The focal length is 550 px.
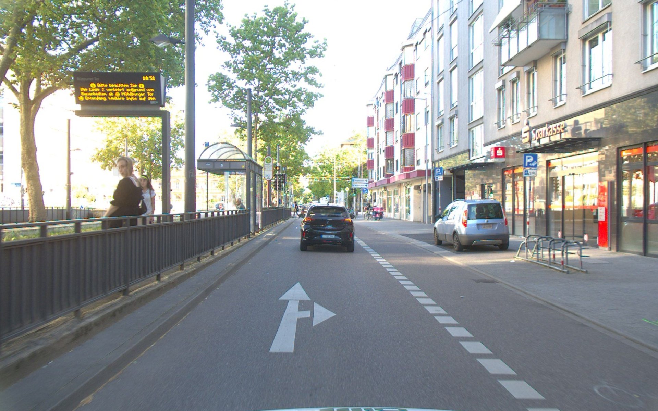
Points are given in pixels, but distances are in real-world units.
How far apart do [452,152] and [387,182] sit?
24.1 meters

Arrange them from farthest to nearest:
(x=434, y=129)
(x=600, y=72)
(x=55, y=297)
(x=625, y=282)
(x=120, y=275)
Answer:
(x=434, y=129) > (x=600, y=72) > (x=625, y=282) > (x=120, y=275) > (x=55, y=297)

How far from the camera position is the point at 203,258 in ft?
38.3

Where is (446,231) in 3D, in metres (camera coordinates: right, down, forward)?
(3.83, 0.95, 18.90)

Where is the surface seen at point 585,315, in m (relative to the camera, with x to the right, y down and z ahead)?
(3.51, 1.52, 7.73)

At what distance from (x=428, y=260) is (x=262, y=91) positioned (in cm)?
1581

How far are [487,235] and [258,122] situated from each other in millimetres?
13709

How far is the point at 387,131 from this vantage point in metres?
58.0

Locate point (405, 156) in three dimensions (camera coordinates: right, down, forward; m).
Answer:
(6.11, -3.74, 47.33)

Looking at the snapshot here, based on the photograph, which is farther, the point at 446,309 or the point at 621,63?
the point at 621,63

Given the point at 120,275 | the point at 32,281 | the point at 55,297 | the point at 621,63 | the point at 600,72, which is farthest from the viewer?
the point at 600,72

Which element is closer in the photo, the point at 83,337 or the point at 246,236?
the point at 83,337

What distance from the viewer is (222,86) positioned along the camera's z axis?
87.5 ft

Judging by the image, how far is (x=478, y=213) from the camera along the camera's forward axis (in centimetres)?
1749

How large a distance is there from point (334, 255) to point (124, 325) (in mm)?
9706

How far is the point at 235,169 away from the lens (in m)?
20.7

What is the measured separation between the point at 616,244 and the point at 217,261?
1178cm

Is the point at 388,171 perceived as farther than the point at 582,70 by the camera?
Yes

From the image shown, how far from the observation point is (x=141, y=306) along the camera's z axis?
22.9 feet

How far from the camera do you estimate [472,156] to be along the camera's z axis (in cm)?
3105

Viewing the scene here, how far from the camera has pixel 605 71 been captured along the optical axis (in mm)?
17502

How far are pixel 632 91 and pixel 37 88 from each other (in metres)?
33.5

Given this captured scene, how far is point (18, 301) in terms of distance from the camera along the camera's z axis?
439 centimetres
